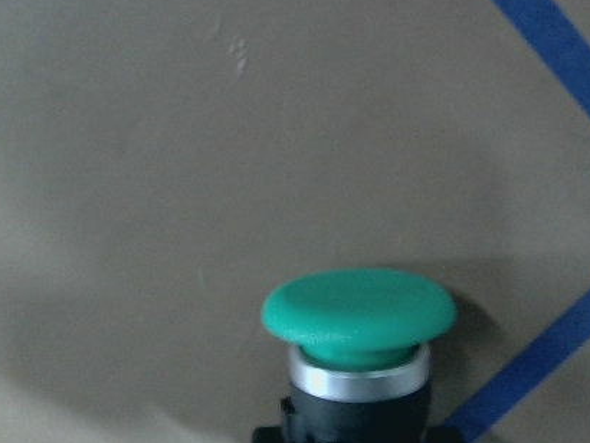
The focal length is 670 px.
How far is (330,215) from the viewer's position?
15.3cm

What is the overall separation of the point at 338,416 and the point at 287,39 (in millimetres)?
80

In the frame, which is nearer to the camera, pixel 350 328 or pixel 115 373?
pixel 350 328

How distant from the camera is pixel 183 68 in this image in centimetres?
14.4

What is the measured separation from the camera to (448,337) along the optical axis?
160mm

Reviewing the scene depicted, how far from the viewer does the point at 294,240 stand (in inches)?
6.04

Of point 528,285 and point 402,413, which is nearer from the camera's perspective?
point 402,413

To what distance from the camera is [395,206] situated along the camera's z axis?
15.3 centimetres

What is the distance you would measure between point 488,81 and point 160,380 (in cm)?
10.3

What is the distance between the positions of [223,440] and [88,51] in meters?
0.096

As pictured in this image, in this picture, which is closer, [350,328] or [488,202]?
[350,328]

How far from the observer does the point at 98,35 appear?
0.466 ft

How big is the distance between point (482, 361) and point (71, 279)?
0.100 meters

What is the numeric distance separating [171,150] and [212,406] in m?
0.062

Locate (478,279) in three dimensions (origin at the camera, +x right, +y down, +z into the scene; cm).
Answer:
(4.4, 1.4, 15.8)

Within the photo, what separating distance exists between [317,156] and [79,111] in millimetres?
52

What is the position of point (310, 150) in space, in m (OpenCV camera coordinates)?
(0.003, -0.016, 0.149)

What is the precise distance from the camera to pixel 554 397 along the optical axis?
0.542ft

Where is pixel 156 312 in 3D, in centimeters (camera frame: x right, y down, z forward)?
(-3.2, 2.1, 15.5)

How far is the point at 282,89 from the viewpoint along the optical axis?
14.6 cm

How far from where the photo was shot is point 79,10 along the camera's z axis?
141 mm
